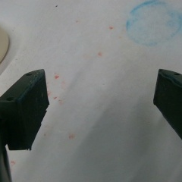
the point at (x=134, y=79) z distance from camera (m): 0.13
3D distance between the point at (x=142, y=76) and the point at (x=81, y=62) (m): 0.06
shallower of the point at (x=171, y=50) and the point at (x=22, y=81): point at (x=22, y=81)
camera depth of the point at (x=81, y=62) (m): 0.15
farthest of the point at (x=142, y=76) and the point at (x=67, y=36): point at (x=67, y=36)
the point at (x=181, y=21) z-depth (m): 0.13
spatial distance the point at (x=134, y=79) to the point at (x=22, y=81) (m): 0.08
